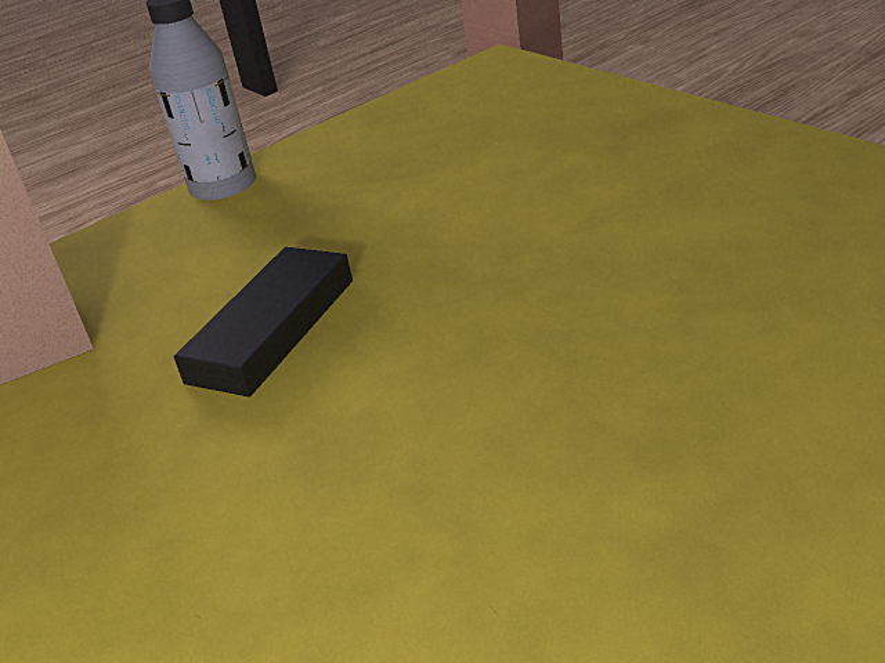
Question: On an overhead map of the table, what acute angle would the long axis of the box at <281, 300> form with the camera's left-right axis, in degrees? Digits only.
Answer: 65

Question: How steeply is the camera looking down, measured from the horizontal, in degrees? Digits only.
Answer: 35

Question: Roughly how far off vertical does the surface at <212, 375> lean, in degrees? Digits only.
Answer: 0

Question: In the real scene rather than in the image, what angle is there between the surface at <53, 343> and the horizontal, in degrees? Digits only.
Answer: 90

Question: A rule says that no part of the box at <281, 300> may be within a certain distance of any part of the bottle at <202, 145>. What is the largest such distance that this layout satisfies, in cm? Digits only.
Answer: 14

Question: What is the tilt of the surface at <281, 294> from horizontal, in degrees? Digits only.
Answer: 0

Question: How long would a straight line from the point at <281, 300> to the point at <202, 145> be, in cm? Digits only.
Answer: 21

